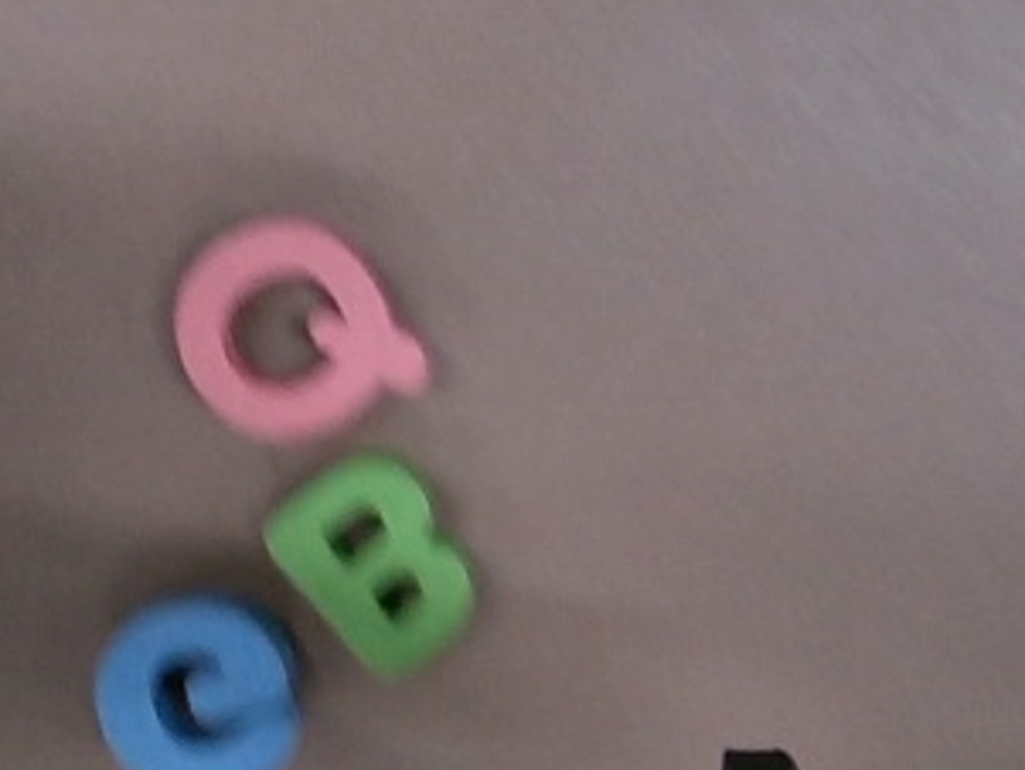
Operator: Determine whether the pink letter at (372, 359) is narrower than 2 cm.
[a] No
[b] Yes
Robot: a
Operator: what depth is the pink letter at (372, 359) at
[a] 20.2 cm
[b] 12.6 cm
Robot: a
